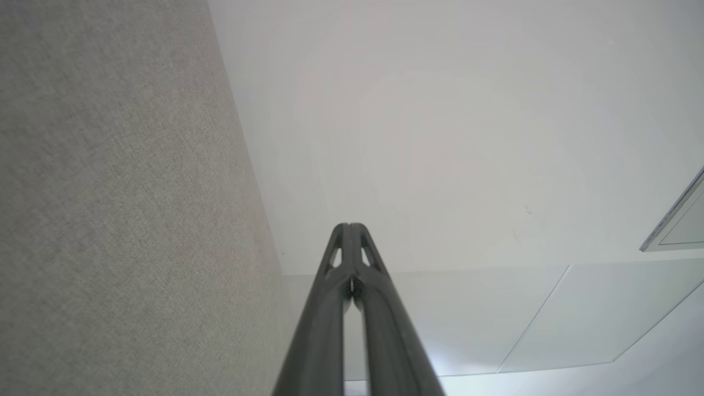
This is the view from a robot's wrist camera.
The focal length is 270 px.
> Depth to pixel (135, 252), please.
7.0in
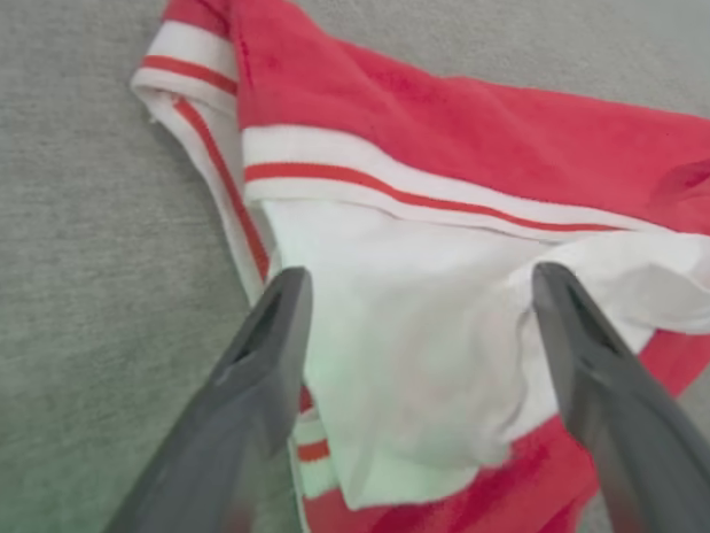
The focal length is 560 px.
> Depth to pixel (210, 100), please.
5.9in
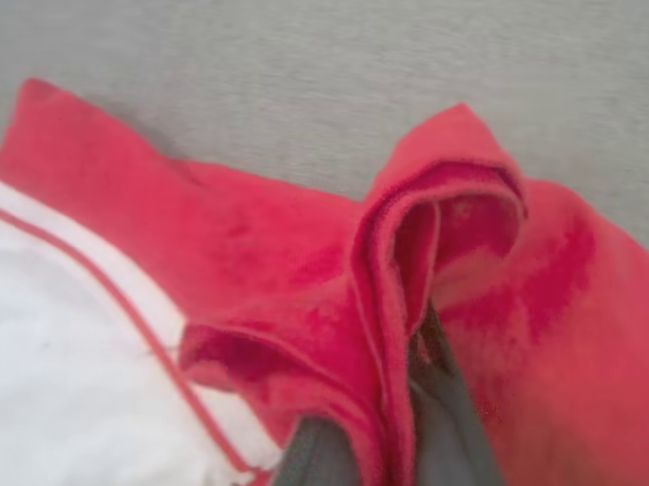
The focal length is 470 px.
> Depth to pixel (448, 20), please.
9.6in
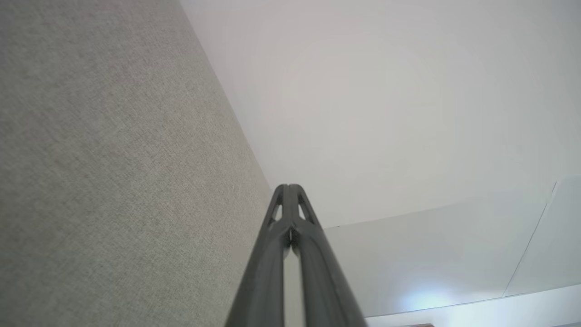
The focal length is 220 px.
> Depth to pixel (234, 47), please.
20.7in
